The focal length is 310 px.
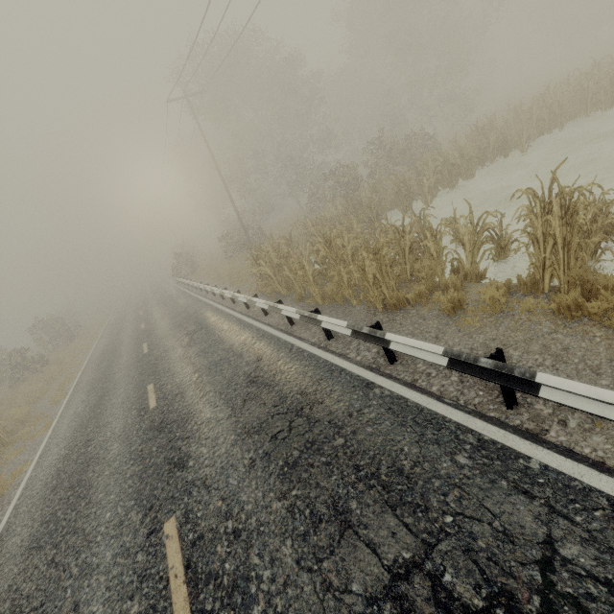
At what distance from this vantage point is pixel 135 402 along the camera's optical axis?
344 inches

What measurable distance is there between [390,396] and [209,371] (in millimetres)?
5335

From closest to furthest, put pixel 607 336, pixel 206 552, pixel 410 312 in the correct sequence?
pixel 206 552
pixel 607 336
pixel 410 312

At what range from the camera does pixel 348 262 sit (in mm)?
9250

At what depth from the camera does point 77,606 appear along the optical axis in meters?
3.88

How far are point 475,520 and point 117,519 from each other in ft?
17.2

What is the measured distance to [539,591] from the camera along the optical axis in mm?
2238

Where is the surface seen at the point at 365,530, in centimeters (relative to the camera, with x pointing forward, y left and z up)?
(311, -59, -226)

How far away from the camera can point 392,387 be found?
4.77 m

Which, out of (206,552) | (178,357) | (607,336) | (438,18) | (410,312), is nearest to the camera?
(206,552)

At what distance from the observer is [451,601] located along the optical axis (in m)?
2.39

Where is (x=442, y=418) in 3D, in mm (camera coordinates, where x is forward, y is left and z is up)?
(3887, -1719, -1415)

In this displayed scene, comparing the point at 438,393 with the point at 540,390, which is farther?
the point at 438,393

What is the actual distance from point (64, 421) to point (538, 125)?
2352 cm

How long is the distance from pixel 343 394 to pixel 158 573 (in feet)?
10.8

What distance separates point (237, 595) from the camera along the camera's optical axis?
311 centimetres

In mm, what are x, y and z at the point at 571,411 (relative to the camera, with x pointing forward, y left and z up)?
(3420, -2944, -1160)

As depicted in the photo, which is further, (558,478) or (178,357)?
(178,357)

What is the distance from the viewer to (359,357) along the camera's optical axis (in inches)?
239

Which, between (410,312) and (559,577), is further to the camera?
(410,312)

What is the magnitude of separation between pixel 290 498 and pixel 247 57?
3365 centimetres

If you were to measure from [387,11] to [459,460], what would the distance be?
33.9m

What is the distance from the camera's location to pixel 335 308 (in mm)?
8664
